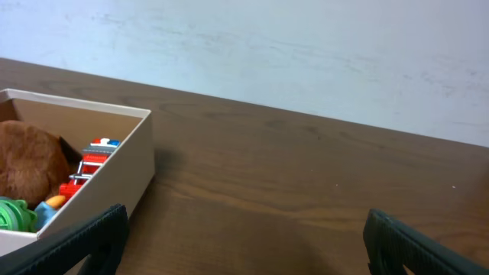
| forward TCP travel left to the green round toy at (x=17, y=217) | 7.3cm. |
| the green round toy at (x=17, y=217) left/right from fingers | Left: 17.3cm. |
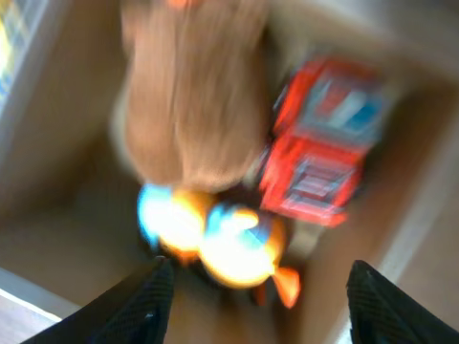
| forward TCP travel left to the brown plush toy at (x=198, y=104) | 9.0cm. |
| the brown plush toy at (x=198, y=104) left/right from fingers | Left: 3.1cm. |
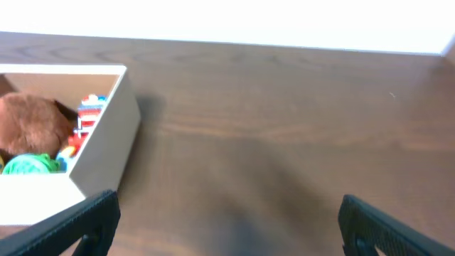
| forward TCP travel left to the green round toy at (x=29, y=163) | 12.0cm. |
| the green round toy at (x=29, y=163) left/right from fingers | Left: 19.7cm. |
